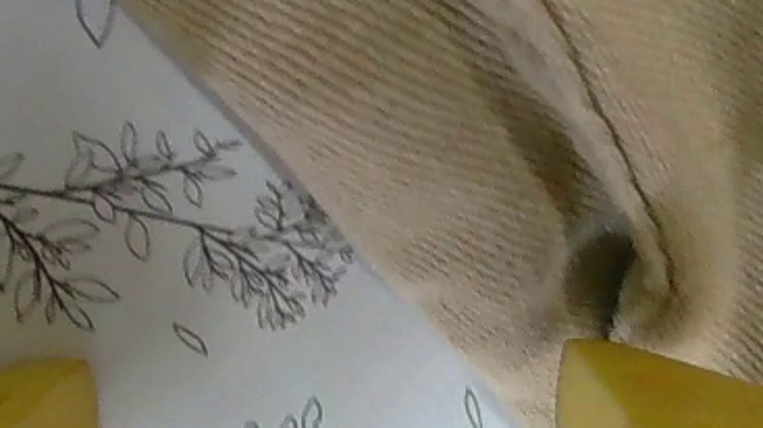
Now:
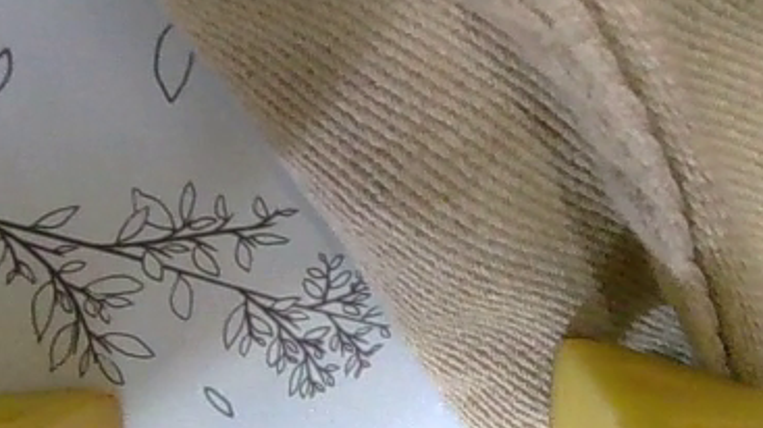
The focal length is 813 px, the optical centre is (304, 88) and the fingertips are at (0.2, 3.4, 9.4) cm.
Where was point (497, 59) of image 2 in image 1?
out of view
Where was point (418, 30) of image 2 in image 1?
out of view
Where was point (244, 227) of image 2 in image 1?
[189, 163]
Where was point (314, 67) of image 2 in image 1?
out of view
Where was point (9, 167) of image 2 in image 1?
out of view
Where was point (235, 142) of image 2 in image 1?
[167, 78]
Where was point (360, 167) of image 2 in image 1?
[277, 66]
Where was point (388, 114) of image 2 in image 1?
[293, 9]
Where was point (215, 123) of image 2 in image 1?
[144, 62]
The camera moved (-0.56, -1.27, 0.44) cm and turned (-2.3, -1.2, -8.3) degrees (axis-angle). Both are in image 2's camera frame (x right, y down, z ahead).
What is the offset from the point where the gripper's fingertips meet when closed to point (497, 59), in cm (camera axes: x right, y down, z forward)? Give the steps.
Match in image 1: out of view, so can't triangulate
Estimated depth ≈ 7.9 cm
Right of the camera = (x - centre x) * depth / focal length = (497 - 304) * 7.9 / 813 = 1.9 cm
Down from the camera = (y - centre y) * depth / focal length = (59 - 88) * 7.9 / 813 = -0.3 cm
Offset = (right, down, depth) - fingertips = (1.9, -0.3, 7.9) - (0.2, 3.4, 9.4) = (1.7, -3.7, -1.5) cm
Would the fingertips close on that exact spot? no
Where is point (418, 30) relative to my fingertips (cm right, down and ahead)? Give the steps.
Match in image 1: out of view, so can't triangulate
Estimated depth ≈ 7.8 cm
Right of the camera = (x - centre x) * depth / focal length = (418 - 304) * 7.8 / 813 = 1.1 cm
Down from the camera = (y - centre y) * depth / focal length = (30 - 88) * 7.8 / 813 = -0.6 cm
Offset = (right, down, depth) - fingertips = (1.1, -0.6, 7.8) - (0.2, 3.4, 9.4) = (0.9, -4.0, -1.6) cm
Would the fingertips close on that exact spot? no
